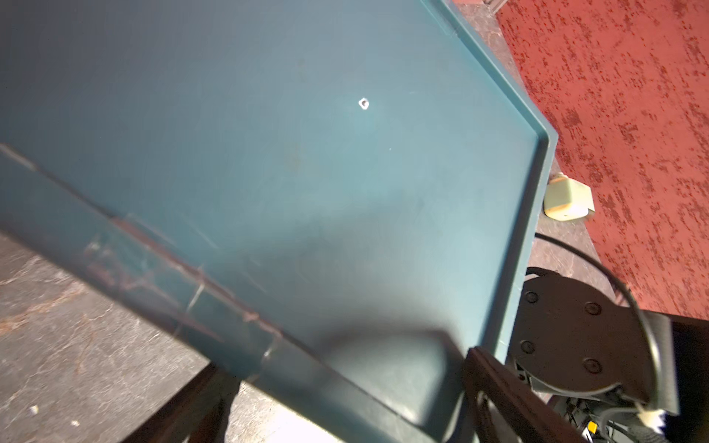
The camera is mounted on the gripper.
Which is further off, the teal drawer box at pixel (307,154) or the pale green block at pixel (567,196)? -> the pale green block
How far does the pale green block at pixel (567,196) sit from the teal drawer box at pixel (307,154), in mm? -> 607 mm
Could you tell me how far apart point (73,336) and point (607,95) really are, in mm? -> 934 mm
